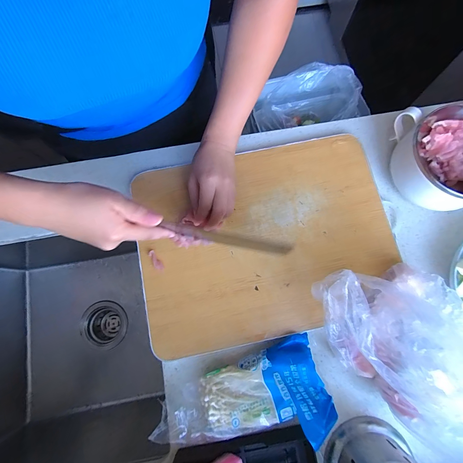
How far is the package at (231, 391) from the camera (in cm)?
33.1
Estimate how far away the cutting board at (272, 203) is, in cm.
40.0
